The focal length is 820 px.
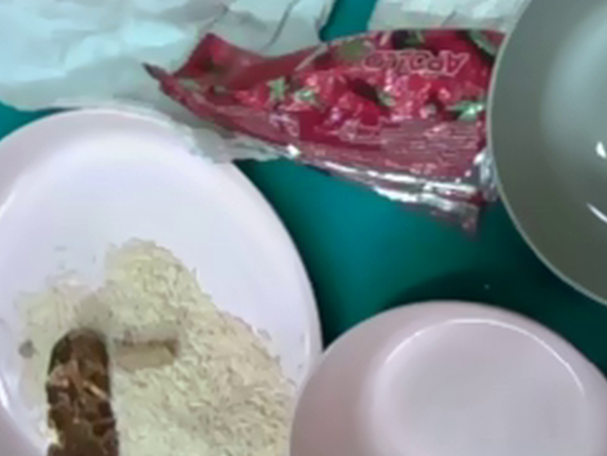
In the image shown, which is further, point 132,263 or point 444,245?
point 132,263

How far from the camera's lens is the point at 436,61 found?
267 millimetres

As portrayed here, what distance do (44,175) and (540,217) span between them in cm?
20.5

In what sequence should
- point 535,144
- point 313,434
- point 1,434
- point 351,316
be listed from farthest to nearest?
1. point 1,434
2. point 351,316
3. point 313,434
4. point 535,144

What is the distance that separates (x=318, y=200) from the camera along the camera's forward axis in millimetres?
320

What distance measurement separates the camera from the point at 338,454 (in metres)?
0.30

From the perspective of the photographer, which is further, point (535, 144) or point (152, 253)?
point (152, 253)

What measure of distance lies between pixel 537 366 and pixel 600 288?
0.06m

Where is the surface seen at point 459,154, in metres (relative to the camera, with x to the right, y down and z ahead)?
(0.053, -0.024, 0.273)

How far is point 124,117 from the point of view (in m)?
0.32

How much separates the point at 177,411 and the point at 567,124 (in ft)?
0.63

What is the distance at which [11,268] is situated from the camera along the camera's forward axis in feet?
1.22

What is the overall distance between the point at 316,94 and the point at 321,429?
0.387 ft

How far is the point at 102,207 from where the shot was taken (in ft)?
1.15

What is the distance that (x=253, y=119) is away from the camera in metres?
0.29

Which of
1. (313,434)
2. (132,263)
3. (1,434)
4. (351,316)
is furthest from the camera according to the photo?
(1,434)

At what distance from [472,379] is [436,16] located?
0.434 ft

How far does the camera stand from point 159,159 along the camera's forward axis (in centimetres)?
32.7

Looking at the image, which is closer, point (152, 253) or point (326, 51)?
point (326, 51)

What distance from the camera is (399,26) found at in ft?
0.94

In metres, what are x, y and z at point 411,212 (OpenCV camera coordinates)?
(0.041, -0.006, 0.307)

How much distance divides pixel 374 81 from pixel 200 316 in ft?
0.41

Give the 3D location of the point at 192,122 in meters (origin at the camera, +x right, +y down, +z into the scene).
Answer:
(-0.039, -0.038, 0.299)
